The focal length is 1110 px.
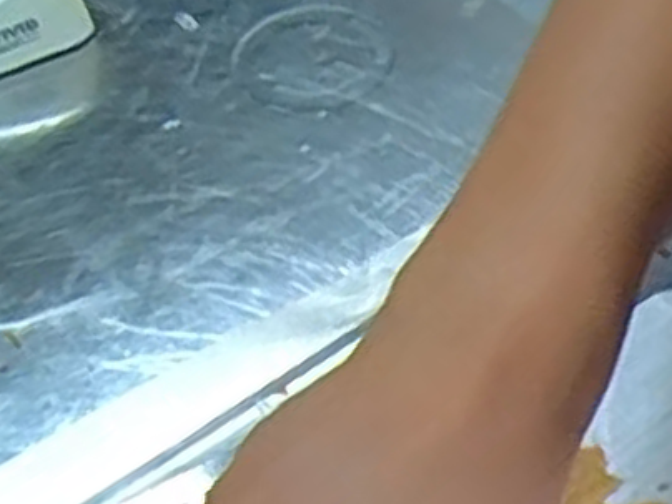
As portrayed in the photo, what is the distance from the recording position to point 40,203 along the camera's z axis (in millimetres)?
530

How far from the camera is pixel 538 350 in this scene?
0.26m

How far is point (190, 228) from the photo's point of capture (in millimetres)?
516

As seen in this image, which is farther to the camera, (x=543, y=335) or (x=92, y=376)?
(x=92, y=376)

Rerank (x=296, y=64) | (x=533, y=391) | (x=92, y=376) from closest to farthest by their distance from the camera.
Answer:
1. (x=533, y=391)
2. (x=92, y=376)
3. (x=296, y=64)

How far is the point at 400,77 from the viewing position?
580 mm

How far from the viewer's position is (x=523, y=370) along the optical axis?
0.848 ft

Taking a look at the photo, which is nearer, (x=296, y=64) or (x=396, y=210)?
(x=396, y=210)

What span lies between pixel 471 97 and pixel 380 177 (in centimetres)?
6.6

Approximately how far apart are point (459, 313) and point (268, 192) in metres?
0.27

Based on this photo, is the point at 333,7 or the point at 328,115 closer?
the point at 328,115

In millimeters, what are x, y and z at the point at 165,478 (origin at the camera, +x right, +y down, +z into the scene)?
(-63, 84, 408)

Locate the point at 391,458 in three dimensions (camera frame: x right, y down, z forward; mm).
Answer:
(13, 48, 261)

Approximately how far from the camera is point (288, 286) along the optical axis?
493 mm

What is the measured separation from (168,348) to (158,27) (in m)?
0.22

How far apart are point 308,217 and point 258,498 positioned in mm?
256

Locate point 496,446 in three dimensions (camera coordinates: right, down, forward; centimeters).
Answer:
(3.6, 4.4, 25.5)

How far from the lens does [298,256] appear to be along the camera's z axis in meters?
0.50

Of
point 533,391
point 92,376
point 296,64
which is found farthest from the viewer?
point 296,64

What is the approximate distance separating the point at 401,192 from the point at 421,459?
0.917 feet

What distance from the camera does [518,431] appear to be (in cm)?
25.6

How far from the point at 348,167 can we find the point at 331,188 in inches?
0.65

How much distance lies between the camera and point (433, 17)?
617 mm
